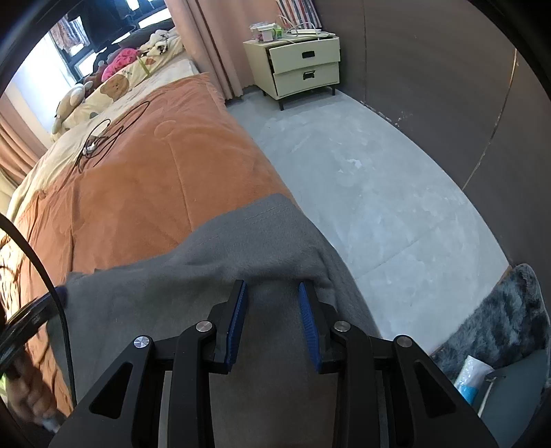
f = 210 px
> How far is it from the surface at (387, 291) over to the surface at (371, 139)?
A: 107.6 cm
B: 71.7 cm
B: 71.7 cm
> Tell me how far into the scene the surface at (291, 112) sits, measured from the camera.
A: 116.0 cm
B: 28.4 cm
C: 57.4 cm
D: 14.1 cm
A: 116.0 cm
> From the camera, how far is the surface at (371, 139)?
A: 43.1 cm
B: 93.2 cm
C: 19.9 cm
B: 93.2 cm
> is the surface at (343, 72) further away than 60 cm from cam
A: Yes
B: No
A: Yes
